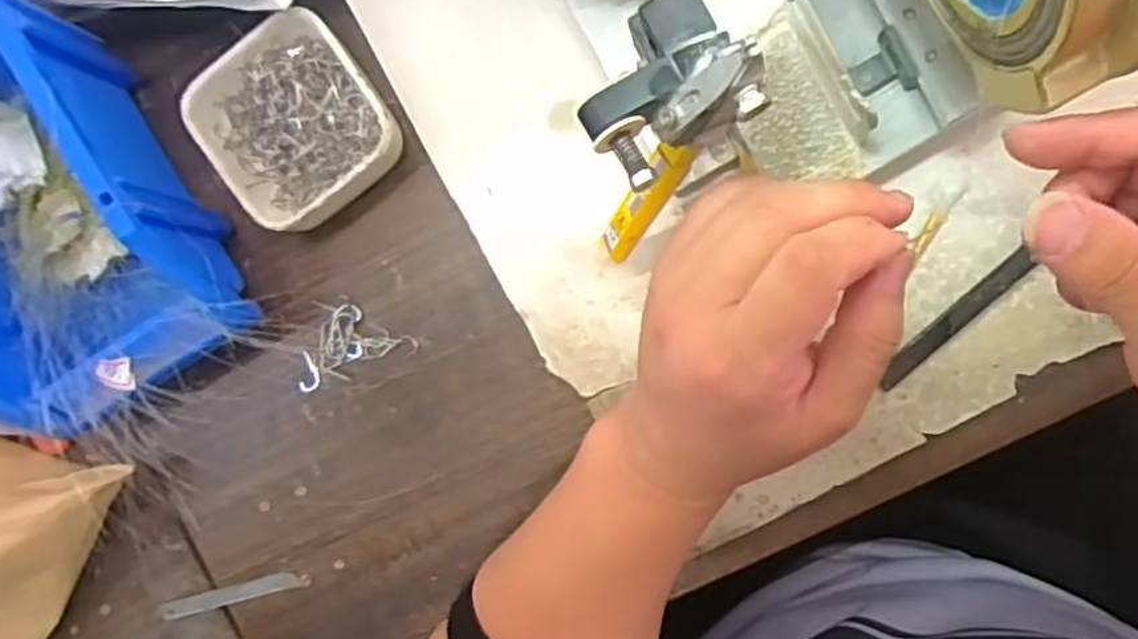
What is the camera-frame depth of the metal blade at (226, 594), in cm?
40.2
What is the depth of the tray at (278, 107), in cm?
36.5
